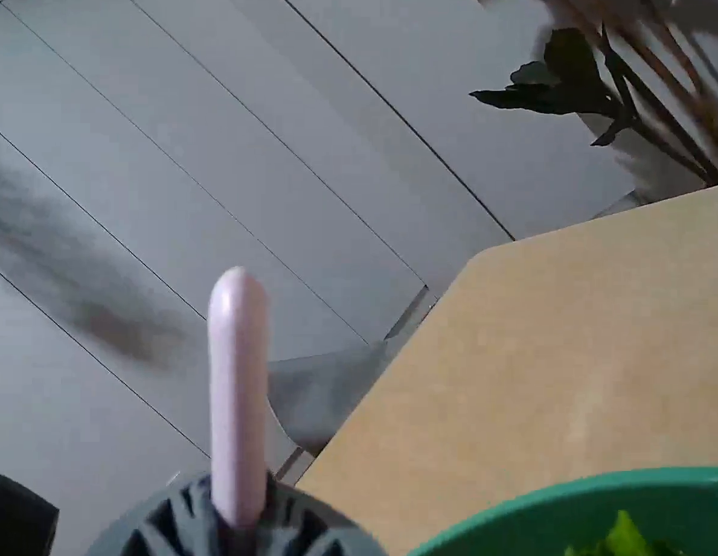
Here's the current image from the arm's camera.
the pale pink spoon at [233, 386] camera range	0.09 m
the point at [472, 3] range from camera	1.74 m
lens-to-point at [406, 195] distance	2.34 m
the point at [46, 332] range from camera	2.02 m
depth reading for the point at [288, 23]	2.16 m
camera range to the point at [128, 232]	2.20 m
excess range of the point at [164, 290] relative to the point at [540, 98]	0.95 m
